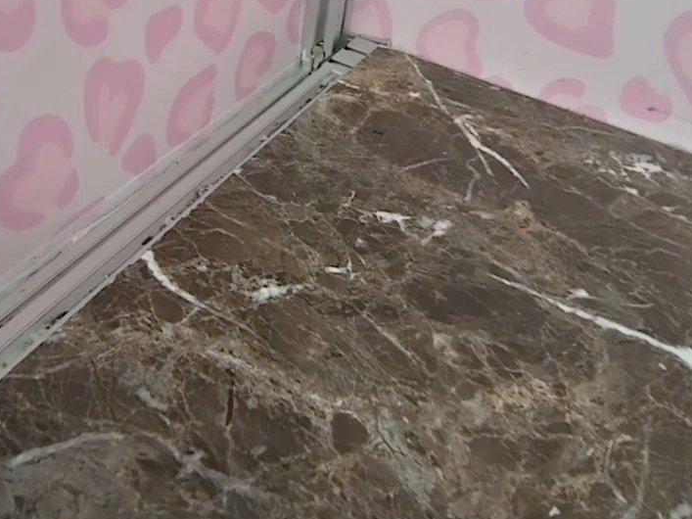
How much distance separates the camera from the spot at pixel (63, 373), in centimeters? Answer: Depth: 27.1 centimeters.
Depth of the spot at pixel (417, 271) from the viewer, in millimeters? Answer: Looks like 350 millimeters.
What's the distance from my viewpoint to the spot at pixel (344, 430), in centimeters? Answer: Maybe 27.6 centimeters.
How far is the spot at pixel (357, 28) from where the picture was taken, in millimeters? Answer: I'd say 581 millimeters.
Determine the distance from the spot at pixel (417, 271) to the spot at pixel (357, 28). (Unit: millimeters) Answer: About 306 millimeters apart.
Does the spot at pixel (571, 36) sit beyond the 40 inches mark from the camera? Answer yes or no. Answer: no
